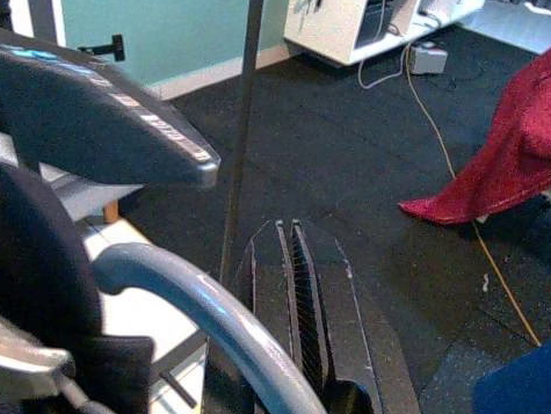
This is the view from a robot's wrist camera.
Estimate how far the surface at column 342, row 304 lies from the surface at column 386, row 349 in the physical scene. I need it in centimeters.
1.0 cm
Using depth, how far is the surface at column 98, row 130 from the surface at column 248, row 393? I need it in centimeters.
6.2 cm
How far off is the surface at column 498, row 144 from whoever took this picture? I need it in centimeters.
118.1 cm
The surface at column 98, row 130: less than 7 cm from camera? Reply YES or NO.
NO
Guess how far the surface at column 386, row 349 is from the lens. I need it in centimeters.
7.4 cm
Estimate depth: the surface at column 342, row 304. I need it in centimeters.
7.8 cm
Taking 9.9 cm as the threshold, is the surface at column 248, row 393 beyond it from the camera? Reply YES or NO.
NO
